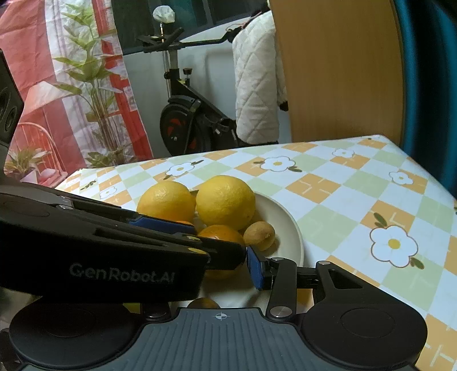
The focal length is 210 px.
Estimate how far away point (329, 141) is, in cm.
37.1
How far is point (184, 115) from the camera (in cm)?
116.0
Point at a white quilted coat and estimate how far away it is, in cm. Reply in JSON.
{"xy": [259, 72], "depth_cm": 59.6}
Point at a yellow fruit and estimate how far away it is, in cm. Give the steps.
Location: (226, 201)
Edge pixels: (196, 197), (255, 206)
Apparent size = √((255 − 196)² + (206 − 197)²) = 60 px
Actual size ≈ 5.6 cm
Distance from the camera = focal length × actual size ÷ apparent size = 210 × 5.6 ÷ 60 = 19.6 cm
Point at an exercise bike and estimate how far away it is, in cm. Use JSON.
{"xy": [192, 125], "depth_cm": 118.1}
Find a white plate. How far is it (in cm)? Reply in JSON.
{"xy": [235, 291], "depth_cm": 15.6}
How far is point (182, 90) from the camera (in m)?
1.104
